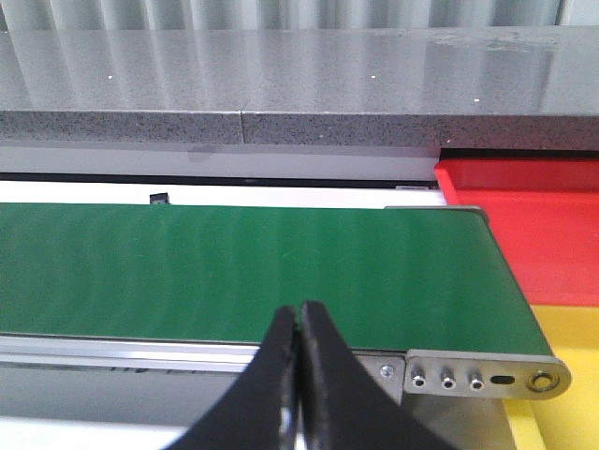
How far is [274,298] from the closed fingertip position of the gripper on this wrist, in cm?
16.5

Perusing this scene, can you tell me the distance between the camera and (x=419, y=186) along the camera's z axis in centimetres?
55.2

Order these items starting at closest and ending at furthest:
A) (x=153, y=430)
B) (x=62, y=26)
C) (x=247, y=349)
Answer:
(x=247, y=349) < (x=153, y=430) < (x=62, y=26)

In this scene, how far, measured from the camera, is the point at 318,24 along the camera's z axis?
104.1 cm

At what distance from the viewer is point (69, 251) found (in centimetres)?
33.0

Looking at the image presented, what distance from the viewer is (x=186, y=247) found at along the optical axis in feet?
1.08

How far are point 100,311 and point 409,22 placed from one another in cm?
95.0

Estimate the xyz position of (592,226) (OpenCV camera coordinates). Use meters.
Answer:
(0.292, 0.012, 0.458)

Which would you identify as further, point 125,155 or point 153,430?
point 125,155

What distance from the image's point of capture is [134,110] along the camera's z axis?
0.53 metres

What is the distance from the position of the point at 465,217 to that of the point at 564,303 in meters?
0.09

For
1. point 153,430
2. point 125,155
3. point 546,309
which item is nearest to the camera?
point 153,430

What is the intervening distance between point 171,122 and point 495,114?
1.147 feet

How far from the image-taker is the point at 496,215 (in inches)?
19.09

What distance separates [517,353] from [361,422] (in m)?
0.20

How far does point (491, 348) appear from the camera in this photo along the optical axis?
23.8 cm

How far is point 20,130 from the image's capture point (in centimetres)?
55.6

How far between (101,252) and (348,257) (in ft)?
0.57

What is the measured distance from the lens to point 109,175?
59.3cm

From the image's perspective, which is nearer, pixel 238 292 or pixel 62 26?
pixel 238 292

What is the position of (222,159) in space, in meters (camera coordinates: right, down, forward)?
(-0.091, -0.067, 0.565)

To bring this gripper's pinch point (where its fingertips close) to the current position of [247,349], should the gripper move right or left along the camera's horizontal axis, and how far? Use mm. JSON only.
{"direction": "left", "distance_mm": 29}

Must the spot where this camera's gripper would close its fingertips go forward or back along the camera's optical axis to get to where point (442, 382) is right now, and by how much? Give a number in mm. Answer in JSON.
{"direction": "forward", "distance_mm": 121}

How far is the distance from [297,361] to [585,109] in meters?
0.51

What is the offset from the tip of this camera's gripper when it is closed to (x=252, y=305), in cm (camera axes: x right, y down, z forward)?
(-2.9, 2.2, 15.8)

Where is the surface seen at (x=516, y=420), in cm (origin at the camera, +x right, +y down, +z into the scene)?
(11.6, 10.9, 24.6)
